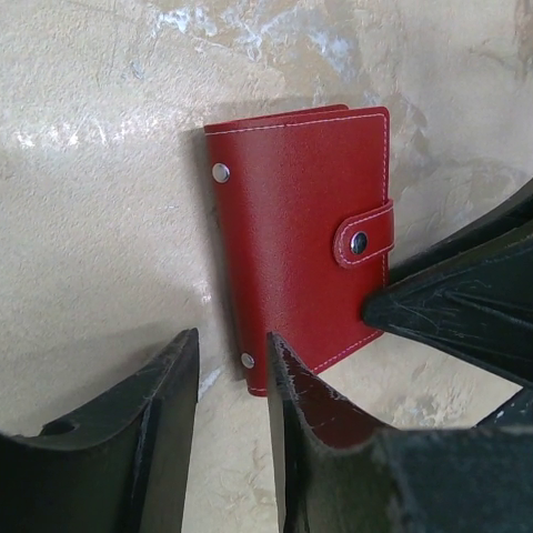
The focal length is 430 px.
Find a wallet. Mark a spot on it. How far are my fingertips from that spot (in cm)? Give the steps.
Where the fingertips would meet: pixel (230, 341), depth ≈ 14.8 cm
Wallet: pixel (300, 177), depth ≈ 15.6 cm
Forward = object depth − fingertip depth = 15.6 − 14.8 = 0.8 cm
Right of the fingertips ≈ 2.5 cm
Down from the fingertips ≈ -5.8 cm
Total distance = √(forward² + right² + down²) = √(0.8² + 2.5² + (-5.8)²) = 6.4 cm
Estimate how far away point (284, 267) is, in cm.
16.0
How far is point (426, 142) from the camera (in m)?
0.219
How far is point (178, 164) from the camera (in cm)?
15.2
